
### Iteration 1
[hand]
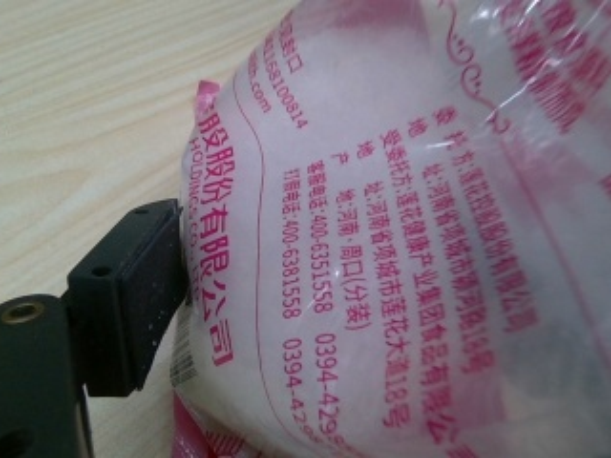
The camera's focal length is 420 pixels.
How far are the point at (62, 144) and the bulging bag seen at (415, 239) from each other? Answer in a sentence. A string stretched from the point at (62, 144) to the bulging bag seen at (415, 239) would measure 0.142 meters.
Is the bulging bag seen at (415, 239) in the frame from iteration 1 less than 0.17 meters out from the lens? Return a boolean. true

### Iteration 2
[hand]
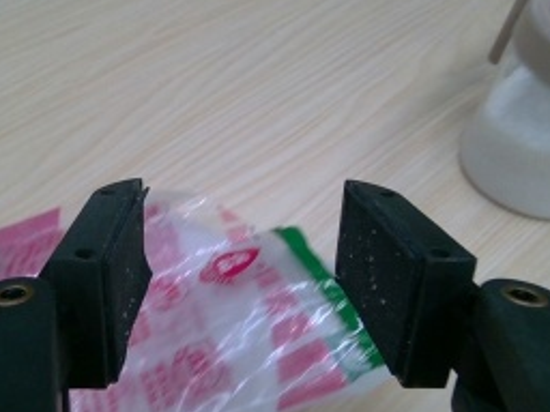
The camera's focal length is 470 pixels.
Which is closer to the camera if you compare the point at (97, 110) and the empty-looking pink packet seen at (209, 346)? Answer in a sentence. Weighing the point at (97, 110) against the empty-looking pink packet seen at (209, 346) for camera distance, the nearer is the empty-looking pink packet seen at (209, 346).

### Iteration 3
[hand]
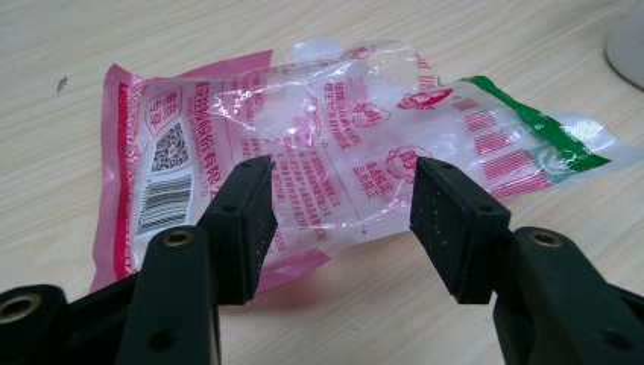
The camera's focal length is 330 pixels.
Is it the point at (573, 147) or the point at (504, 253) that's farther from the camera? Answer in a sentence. For the point at (573, 147) versus the point at (504, 253), the deeper object is the point at (573, 147).
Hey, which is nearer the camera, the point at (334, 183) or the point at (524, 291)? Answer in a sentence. Checking the point at (334, 183) against the point at (524, 291), the one with less depth is the point at (524, 291).
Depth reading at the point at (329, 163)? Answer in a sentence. Looking through the camera, the point at (329, 163) is about 0.148 meters away.
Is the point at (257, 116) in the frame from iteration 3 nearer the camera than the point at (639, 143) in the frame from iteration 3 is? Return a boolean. true
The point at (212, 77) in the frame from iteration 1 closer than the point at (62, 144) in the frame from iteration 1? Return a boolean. false
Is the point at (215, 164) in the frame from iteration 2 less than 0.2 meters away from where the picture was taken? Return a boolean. false
